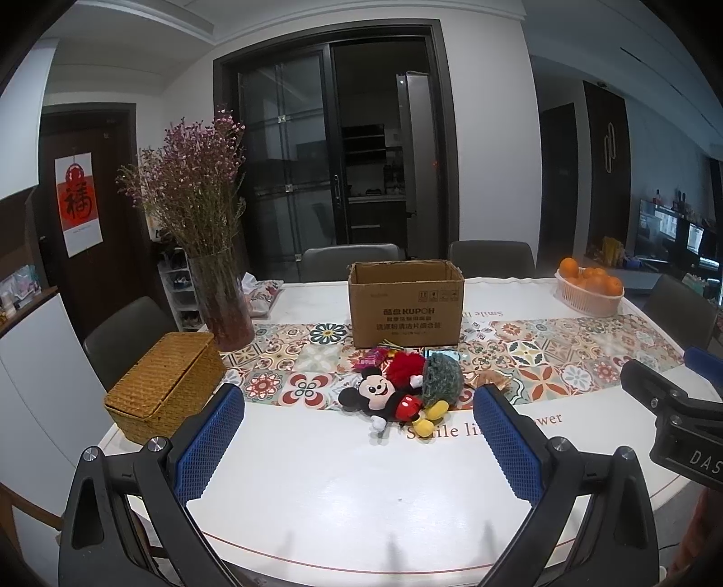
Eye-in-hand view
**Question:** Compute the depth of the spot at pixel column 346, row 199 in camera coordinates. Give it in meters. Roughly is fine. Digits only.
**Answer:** 1.73

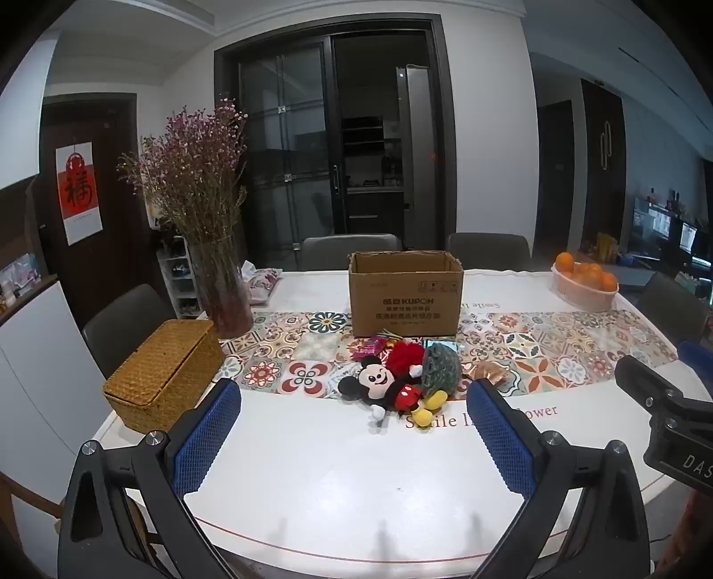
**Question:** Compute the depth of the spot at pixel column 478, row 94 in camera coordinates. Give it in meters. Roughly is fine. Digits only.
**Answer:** 1.16

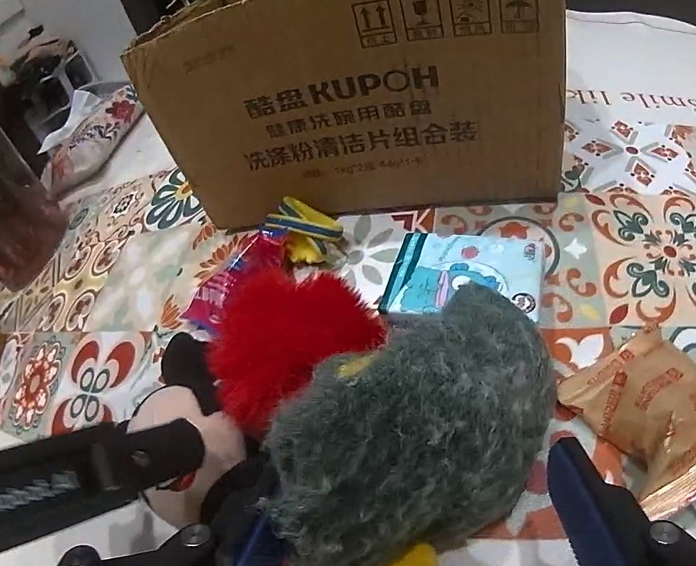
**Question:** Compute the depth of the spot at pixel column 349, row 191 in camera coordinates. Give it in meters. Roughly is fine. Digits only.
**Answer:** 0.26

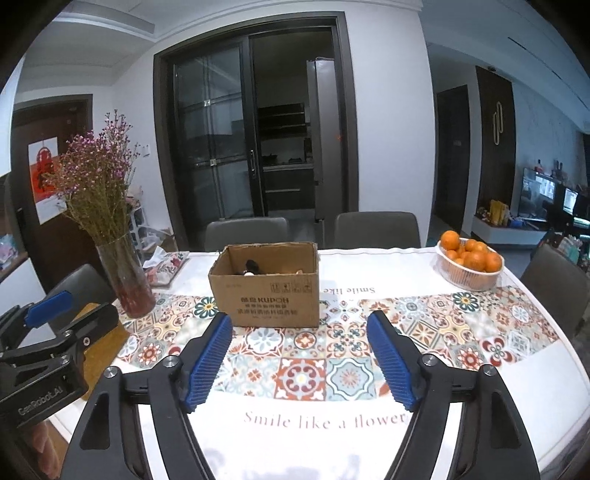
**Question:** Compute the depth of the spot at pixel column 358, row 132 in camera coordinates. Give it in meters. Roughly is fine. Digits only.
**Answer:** 1.32

